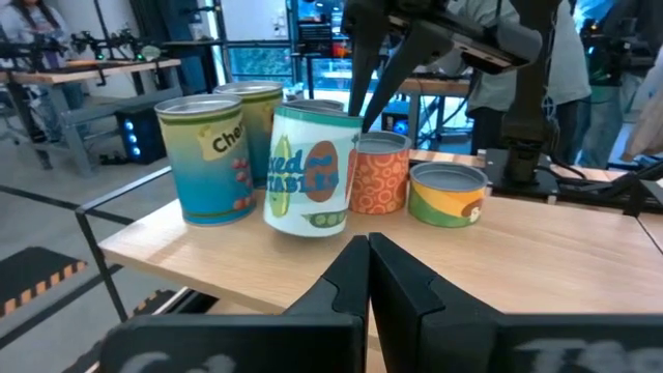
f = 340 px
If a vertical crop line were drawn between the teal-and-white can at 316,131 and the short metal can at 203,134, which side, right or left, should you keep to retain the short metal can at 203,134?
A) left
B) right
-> A
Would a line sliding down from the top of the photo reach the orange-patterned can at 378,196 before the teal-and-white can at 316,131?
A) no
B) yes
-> A
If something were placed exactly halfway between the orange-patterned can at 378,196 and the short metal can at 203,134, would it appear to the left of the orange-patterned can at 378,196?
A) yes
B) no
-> A
